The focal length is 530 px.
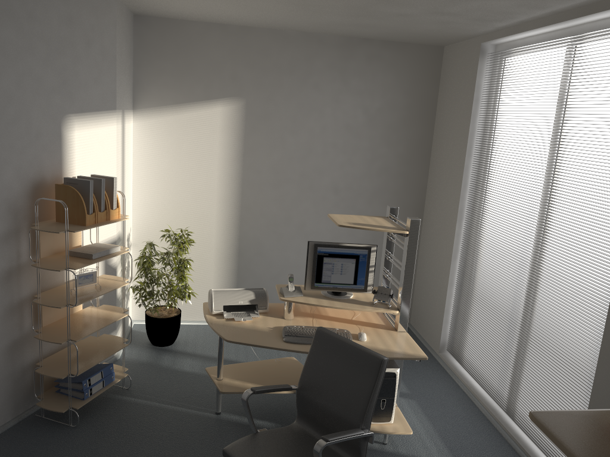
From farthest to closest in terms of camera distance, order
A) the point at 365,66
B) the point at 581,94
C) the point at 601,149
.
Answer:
the point at 365,66 > the point at 581,94 > the point at 601,149

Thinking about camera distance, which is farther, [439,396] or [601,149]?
[439,396]

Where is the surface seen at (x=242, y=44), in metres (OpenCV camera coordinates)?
(-0.60, -1.74, 5.00)

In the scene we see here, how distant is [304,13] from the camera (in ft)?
13.7

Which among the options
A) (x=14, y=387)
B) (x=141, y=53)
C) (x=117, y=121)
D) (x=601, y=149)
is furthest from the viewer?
(x=141, y=53)

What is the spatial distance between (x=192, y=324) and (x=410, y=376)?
2.27 meters

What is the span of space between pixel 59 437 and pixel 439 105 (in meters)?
4.40

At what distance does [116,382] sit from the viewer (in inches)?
157

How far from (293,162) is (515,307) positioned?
2.50 metres

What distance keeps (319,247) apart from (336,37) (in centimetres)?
236

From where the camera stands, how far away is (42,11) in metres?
3.40

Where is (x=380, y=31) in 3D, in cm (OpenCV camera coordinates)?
(68, -176, 470)

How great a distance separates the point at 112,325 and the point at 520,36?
408 cm

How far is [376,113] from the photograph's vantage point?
5.34m

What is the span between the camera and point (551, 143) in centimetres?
363

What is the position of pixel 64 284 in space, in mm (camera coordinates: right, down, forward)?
(-1741, 408, 3826)

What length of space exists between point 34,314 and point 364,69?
11.9 ft

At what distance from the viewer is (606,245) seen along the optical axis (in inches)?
127

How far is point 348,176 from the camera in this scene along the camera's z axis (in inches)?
214

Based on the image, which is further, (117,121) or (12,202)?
(117,121)

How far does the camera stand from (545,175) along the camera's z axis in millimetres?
3660

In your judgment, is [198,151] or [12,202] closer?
[12,202]

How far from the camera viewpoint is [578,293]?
3305mm
